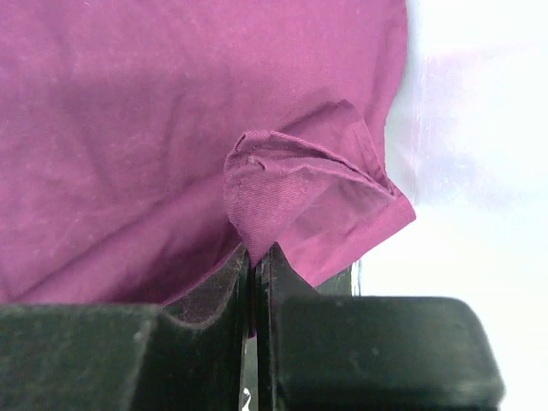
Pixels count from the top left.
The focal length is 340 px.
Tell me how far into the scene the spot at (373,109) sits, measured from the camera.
That's 25.4 centimeters.
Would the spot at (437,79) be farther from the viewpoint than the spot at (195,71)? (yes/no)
yes
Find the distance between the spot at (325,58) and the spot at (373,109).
They're about 5.6 centimeters apart.
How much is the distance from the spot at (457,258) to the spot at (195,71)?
My estimate is 24.0 centimeters.
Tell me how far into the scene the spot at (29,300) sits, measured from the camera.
Depth: 19.5 centimeters.
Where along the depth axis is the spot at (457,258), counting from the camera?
Its depth is about 27.1 centimeters.
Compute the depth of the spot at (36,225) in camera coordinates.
Somewhere near 18.8 centimeters.
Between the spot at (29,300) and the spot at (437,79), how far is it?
It's about 31.0 centimeters.
